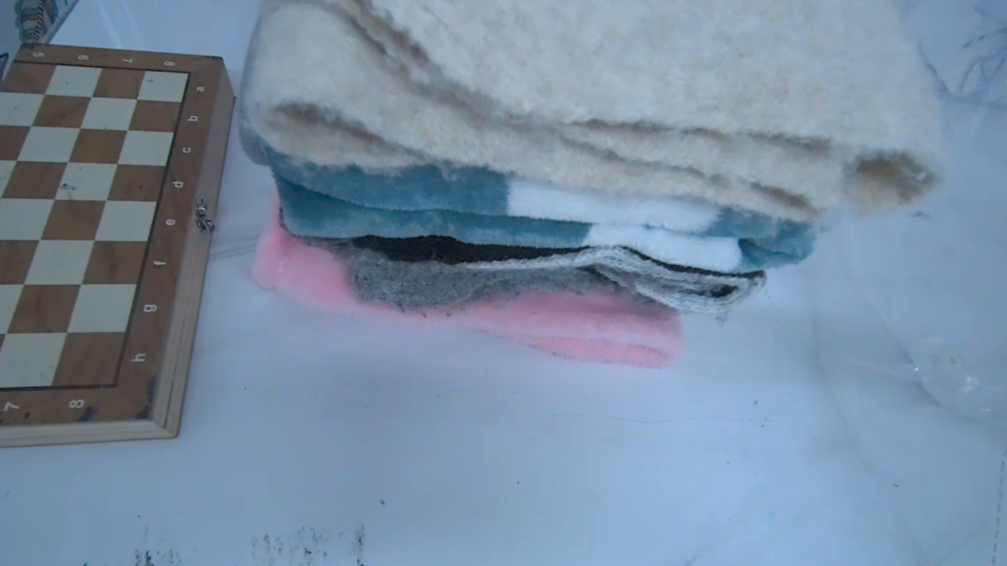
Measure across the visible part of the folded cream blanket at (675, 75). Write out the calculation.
True size ≈ 20.5 cm
Edges: (247, 75), (924, 75)
Size in the image = 924 − 247 = 677 px
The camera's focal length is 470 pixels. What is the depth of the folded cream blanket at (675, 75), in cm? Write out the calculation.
Depth = focal length × true size / size in the image = 470 × 20.5 / 677 = 14.2 cm
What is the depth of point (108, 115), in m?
0.285
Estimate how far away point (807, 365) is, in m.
0.304
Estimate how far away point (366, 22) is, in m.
0.131
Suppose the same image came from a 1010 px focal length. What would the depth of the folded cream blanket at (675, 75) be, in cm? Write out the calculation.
Depth = focal length × true size / size in the image = 1010 × 20.5 / 677 = 30.6 cm
